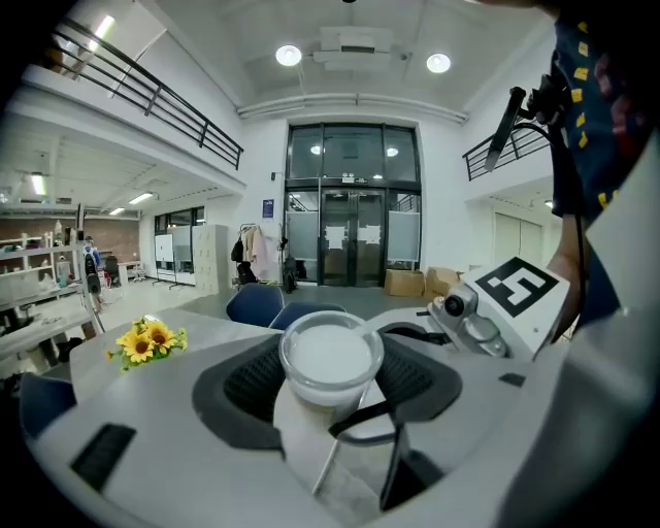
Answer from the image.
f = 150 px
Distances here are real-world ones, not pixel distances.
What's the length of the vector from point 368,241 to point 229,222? Roughly 12.1 ft
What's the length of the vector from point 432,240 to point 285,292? Roughly 12.3 ft
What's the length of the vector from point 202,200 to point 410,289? Roughly 20.3 ft
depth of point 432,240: Roughly 11.3 ft
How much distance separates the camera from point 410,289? Roughly 10.8 ft
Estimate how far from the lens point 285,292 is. Roughly 11.2 ft
